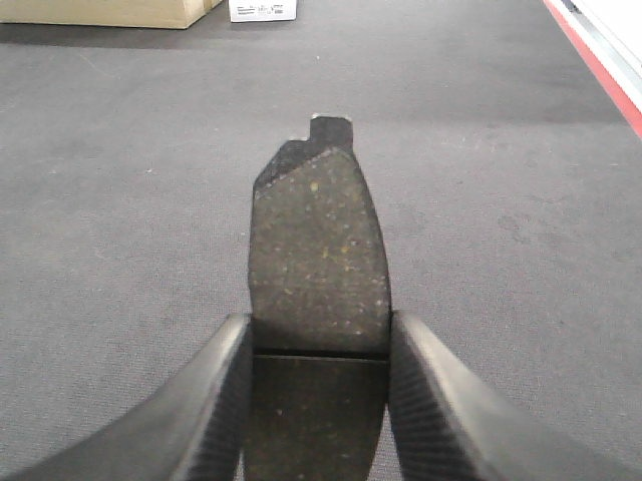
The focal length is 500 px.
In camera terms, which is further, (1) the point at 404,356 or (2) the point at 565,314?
(2) the point at 565,314

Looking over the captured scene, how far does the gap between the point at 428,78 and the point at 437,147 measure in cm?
22.4

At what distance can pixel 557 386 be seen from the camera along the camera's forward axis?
369mm

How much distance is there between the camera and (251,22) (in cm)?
106.7

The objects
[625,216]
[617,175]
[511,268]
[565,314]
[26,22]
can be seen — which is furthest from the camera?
[26,22]

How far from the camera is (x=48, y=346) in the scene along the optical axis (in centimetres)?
41.4

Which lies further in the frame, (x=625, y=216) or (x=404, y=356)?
(x=625, y=216)

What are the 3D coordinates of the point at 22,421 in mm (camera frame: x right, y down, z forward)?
(-216, 144, 362)

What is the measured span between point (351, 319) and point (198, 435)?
0.178ft

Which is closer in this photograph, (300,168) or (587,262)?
(300,168)

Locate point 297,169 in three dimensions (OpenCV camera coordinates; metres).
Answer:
(-0.005, -0.013, 0.117)

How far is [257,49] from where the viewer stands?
36.98 inches

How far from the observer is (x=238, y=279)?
1.526 ft

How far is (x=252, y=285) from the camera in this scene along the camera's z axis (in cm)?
11.8

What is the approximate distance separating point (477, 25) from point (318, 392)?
103.5 centimetres

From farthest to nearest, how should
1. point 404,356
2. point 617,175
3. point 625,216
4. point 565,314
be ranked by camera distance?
point 617,175 > point 625,216 > point 565,314 > point 404,356

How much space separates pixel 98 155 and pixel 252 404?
0.610 metres

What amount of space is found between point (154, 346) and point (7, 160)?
404 mm

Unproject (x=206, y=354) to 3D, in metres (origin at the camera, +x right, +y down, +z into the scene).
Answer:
(-0.022, 0.025, 0.096)

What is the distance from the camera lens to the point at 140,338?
0.417 m

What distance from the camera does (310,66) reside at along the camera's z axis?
87.1 centimetres

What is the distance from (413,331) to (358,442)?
1.53 inches

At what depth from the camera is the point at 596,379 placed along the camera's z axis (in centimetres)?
37.1
